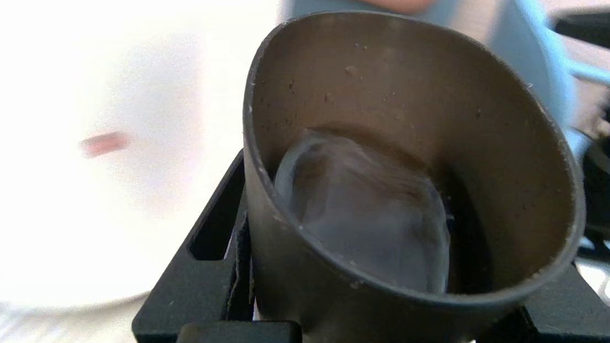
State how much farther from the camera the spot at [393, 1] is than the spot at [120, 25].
0.852 metres
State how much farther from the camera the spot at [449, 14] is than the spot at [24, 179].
0.888 metres
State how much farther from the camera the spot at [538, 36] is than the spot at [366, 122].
0.498 metres
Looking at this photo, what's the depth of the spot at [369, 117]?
0.117 metres
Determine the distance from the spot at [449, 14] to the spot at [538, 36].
0.462 metres
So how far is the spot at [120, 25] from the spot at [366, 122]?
0.081 metres
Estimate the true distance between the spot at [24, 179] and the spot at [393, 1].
1.007 metres
